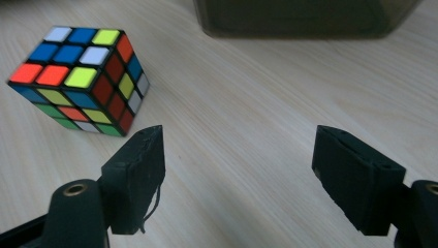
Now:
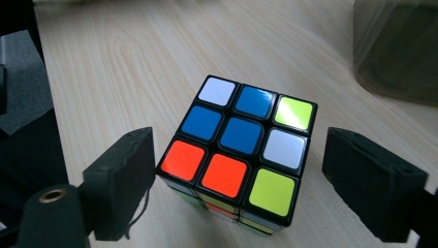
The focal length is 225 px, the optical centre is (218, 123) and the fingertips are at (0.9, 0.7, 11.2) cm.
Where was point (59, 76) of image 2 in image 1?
out of view
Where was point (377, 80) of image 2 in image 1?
[212, 24]
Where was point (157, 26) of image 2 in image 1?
[51, 17]
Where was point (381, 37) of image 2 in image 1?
out of view
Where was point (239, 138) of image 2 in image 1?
[66, 55]
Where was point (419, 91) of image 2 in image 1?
[249, 25]
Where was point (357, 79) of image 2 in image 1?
[202, 28]
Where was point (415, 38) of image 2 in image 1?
out of view
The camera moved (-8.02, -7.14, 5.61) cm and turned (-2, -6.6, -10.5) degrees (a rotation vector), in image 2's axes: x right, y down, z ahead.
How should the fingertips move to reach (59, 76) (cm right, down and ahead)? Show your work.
In image 1: out of view, so can't triangulate
Depth by eye ≈ 20.1 cm
Right of the camera ≈ -14.4 cm
Down from the camera ≈ -4.2 cm
From the fingertips = (right, down, depth) - fingertips = (-14.4, -4.2, 20.1) - (0.9, 0.7, 11.2) = (-15.3, -4.9, 8.9) cm
Between the fingers? no
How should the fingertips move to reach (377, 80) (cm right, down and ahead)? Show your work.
In image 1: (212, 24)
Lens distortion: small
Corrected for the turn = (212, 24) rotated by (2, 6.6, 10.5) degrees = (257, 17)
Disparity in x = 257 - 377 = -120 px
Pixels from centre = 257 - 218 = 39 px
Depth = (focal length * move right - pixels from centre * move ahead) / disparity = (225 * (-8.02) - 39 * 5.61) / (-120) = (-1804.5 - 218.79) / (-120) = -2023.29 / (-120) = 16.9 cm
Right of the camera ≈ 12.1 cm
Down from the camera ≈ -3.3 cm
From the fingertips = (right, down, depth) - fingertips = (12.1, -3.3, 16.9) - (0.9, 0.7, 11.2) = (11.2, -4.0, 5.7) cm
Between the fingers? no
